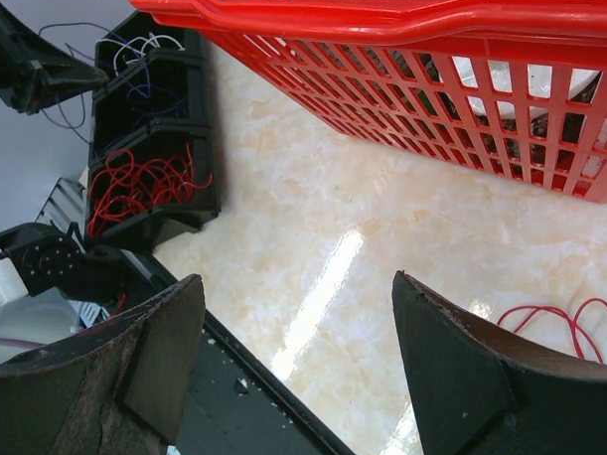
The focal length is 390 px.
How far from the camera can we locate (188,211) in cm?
44.4

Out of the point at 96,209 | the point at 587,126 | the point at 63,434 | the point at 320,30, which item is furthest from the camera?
the point at 96,209

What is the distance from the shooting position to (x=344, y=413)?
0.34 metres

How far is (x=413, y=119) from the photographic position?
266mm

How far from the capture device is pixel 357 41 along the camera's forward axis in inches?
5.62

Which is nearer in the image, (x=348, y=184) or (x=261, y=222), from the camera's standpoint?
(x=348, y=184)

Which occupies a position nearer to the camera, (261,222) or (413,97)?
(413,97)

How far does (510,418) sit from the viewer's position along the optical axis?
65mm

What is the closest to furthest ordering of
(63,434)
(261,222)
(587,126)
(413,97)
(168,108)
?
1. (63,434)
2. (587,126)
3. (413,97)
4. (261,222)
5. (168,108)

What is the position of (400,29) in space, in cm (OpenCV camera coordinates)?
(3.3, -6.6, 12.9)

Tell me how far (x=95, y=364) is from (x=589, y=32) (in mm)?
142

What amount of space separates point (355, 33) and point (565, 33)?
0.07 metres

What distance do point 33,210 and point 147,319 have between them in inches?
30.90

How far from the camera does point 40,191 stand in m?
0.72

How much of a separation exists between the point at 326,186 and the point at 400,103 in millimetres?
179

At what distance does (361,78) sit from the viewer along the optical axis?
0.766ft

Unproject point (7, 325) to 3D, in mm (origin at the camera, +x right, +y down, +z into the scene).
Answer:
(-516, 171, 678)

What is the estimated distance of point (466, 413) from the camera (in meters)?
0.08

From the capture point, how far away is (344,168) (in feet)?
1.36

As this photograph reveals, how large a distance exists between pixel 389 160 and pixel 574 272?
0.18 metres

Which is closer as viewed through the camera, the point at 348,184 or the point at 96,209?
the point at 348,184

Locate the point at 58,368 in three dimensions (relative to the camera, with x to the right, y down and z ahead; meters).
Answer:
(-0.040, 0.023, 0.063)

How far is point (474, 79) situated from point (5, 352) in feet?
2.53
